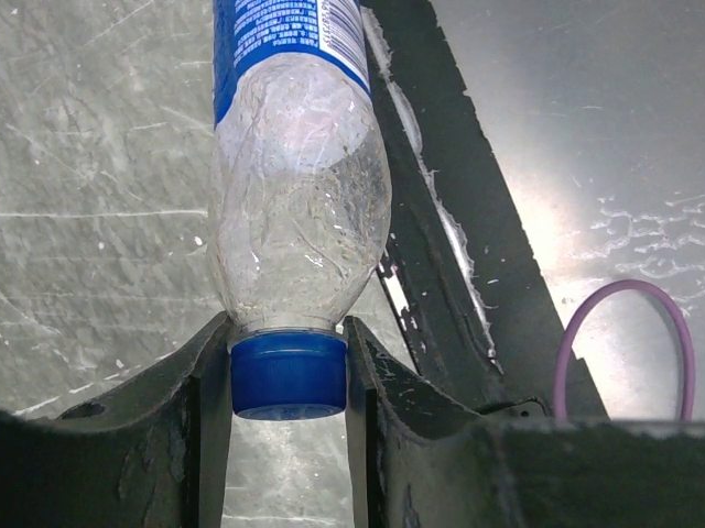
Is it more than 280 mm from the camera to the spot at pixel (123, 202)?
Yes
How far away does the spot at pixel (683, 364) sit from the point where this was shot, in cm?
38.6 cm
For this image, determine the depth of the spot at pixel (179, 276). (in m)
0.414 m
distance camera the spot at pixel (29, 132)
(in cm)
41.1 cm
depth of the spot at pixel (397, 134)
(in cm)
38.5 cm
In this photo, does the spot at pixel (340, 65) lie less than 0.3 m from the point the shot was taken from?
Yes
